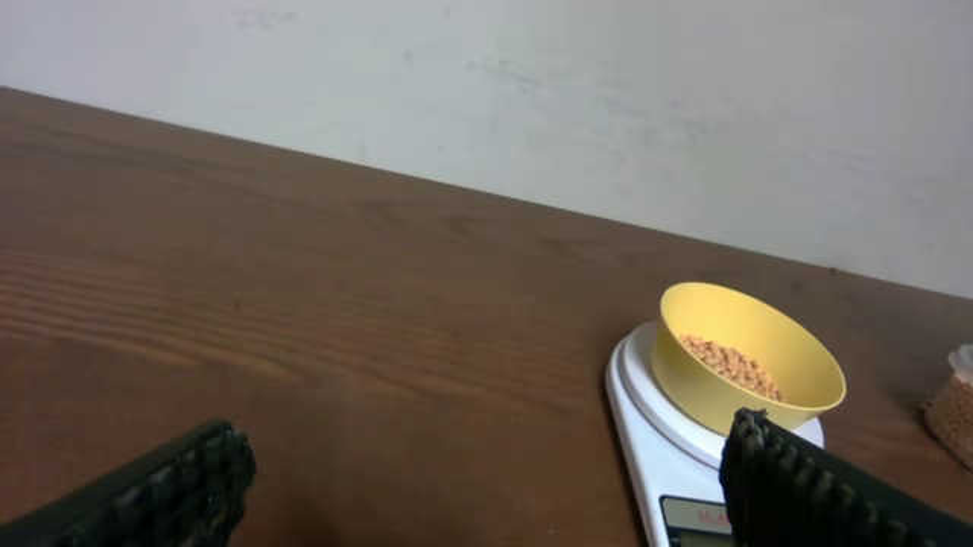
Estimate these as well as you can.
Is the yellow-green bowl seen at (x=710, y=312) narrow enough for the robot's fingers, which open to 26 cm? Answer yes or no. Yes
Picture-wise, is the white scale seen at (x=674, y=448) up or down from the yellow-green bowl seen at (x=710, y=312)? Down
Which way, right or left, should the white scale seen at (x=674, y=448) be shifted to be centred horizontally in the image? Left
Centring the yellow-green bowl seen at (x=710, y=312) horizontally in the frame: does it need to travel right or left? Left
